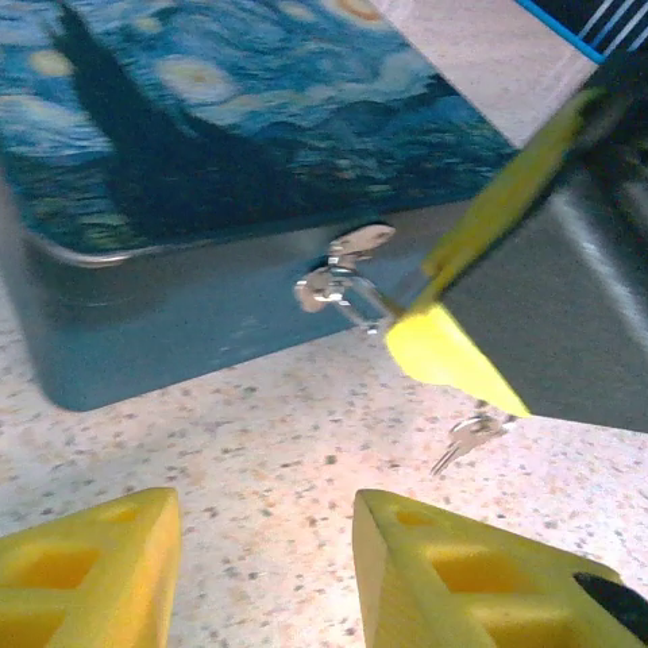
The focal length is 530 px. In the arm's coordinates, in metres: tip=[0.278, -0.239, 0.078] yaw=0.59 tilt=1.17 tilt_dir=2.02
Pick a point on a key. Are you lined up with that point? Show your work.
Key: pixel (489, 431)
Going straight down, the gripper lands at: (187, 592)
Gap right in the picture ≈ 0.091 m
Gap up in the picture ≈ 0.050 m
Picture right, in the arm's axes = (cos(yaw), sin(yaw)) = (cos(0.59), sin(0.59)) = (0.831, 0.556)
Picture up, in the arm's axes = (-sin(yaw), cos(yaw)) = (-0.556, 0.831)
Move = gap right × picture right + gap up × picture up = 0.091 × (0.831, 0.556) + 0.050 × (-0.556, 0.831) = (0.048, 0.092) m
Goal = tip + move = (0.278, -0.239) + (0.048, 0.092) = (0.326, -0.147) m
Length of the move = √(0.048² + 0.092²) = 0.104 m
Lined up (within 0.02 m)? 0.104 ≥ 0.02, so no
